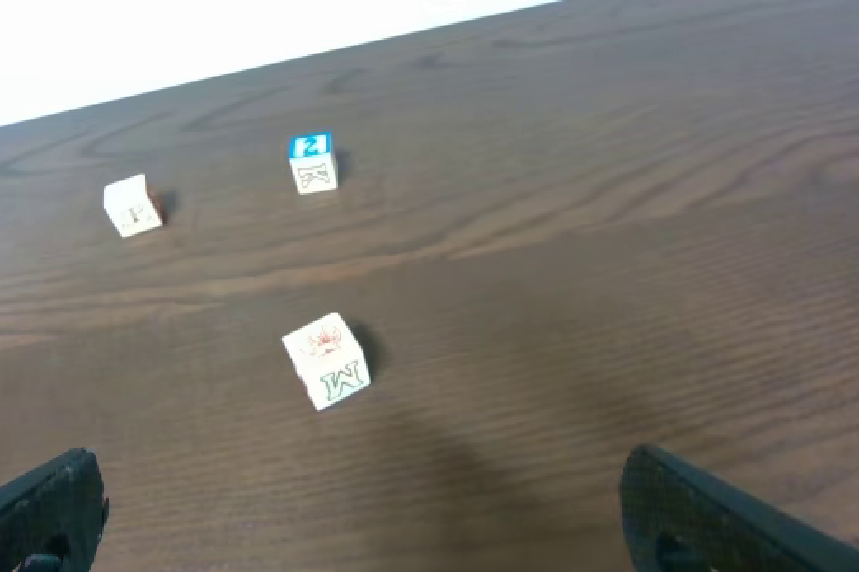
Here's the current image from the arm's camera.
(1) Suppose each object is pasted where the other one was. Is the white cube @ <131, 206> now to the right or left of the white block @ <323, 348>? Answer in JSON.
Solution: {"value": "right"}
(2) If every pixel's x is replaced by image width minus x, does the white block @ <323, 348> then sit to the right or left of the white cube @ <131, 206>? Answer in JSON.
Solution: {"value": "left"}
